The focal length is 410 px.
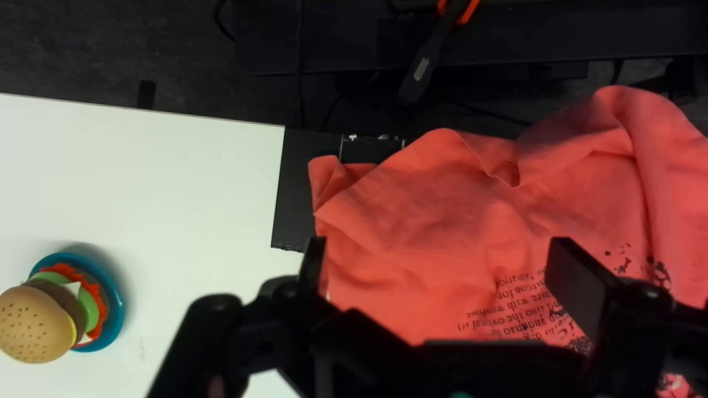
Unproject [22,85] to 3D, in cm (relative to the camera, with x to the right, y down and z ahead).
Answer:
(-102.5, -35.6, 125.2)

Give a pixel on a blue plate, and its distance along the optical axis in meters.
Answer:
(115,310), 0.372 meters

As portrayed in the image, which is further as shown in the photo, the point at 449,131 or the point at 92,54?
the point at 92,54

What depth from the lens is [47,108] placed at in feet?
1.213

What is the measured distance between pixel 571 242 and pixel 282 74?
0.299 metres

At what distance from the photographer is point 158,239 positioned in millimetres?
373

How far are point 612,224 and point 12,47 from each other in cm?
163.0

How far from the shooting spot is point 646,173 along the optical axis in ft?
0.997

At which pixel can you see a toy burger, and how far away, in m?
(36, 326), 0.320 m

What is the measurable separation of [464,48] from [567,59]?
85 millimetres

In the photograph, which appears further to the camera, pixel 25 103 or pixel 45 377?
pixel 45 377

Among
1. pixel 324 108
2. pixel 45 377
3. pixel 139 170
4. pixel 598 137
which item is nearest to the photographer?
pixel 598 137

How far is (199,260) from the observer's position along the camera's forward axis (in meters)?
0.371

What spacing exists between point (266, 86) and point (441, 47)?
0.952 m

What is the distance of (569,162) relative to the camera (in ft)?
1.009

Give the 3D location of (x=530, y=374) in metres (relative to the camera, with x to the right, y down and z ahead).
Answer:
(0.037, 0.037, 0.086)

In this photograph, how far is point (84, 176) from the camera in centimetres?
37.3

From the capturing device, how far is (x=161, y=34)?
46.82 inches

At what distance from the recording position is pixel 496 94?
107.0 cm
